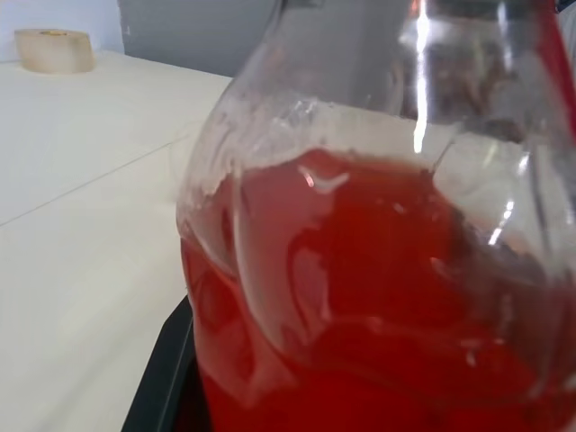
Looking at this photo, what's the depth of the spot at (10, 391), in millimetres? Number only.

158

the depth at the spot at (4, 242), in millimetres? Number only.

237

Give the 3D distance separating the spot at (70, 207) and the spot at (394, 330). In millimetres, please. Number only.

268

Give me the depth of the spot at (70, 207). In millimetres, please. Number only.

279

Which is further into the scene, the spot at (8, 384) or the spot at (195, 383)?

spot at (8, 384)

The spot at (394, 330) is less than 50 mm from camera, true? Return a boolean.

false

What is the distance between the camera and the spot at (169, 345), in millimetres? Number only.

68

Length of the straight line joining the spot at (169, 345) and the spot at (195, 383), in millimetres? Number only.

9

